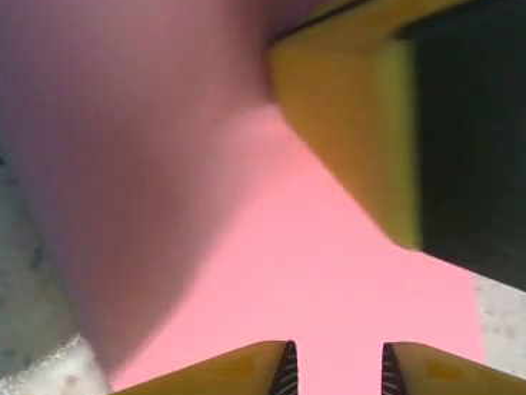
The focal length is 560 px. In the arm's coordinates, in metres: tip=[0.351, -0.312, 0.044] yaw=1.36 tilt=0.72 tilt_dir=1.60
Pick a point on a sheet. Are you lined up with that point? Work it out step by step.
Sheet: at (303, 251)
Going straight down, the gripper lands at: (242, 293)
Error right in the image ≈ 0.015 m
Error up in the image ≈ 0.004 m
Image right, in the arm's axes = (cos(yaw), sin(yaw)) = (cos(1.36), sin(1.36)) = (0.209, 0.978)
Image up, in the arm's axes = (-sin(yaw), cos(yaw)) = (-0.978, 0.209)
Move = error right × image right + error up × image up = 0.015 × (0.209, 0.978) + 0.004 × (-0.978, 0.209) = (-0.001, 0.016) m
Goal = tip + move = (0.351, -0.312) + (-0.001, 0.016) = (0.350, -0.296) m
Distance to move = √((-0.001)² + 0.016²) = 0.016 m
Lined up (within 0.02 m)? 0.016 < 0.02, so yes
